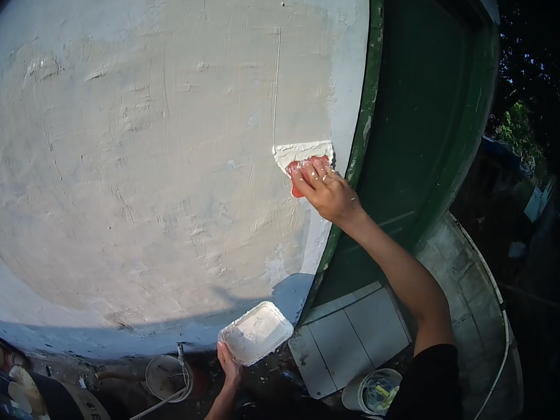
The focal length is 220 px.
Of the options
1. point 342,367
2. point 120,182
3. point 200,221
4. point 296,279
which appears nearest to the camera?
point 120,182

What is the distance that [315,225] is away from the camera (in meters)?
0.58

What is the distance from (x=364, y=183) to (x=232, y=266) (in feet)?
1.81

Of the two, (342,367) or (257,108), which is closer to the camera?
(257,108)

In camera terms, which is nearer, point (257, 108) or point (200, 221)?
point (257, 108)

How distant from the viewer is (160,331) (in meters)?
0.71

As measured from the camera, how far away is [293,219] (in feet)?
1.73

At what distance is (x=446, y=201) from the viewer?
1061 millimetres

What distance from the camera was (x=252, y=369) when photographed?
1231 mm

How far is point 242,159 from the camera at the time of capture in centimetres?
36.9

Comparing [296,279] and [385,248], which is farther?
[296,279]

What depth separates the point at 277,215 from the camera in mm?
498

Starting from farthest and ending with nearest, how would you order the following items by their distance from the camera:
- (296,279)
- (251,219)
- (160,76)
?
(296,279) > (251,219) > (160,76)

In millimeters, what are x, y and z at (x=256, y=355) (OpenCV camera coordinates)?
(-52, 365, 444)

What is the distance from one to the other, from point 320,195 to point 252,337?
41.0 cm

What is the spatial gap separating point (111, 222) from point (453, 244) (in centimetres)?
159.2

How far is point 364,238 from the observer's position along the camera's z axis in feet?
1.12

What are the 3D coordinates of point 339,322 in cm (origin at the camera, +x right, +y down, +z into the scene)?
(47.8, 87.2, 145.8)

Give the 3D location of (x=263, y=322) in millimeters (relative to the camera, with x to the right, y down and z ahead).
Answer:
(-40, 302, 517)

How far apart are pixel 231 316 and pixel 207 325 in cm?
12.5

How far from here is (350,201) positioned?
13.53 inches

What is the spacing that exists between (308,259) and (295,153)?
416 millimetres

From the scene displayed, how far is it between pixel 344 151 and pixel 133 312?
818mm
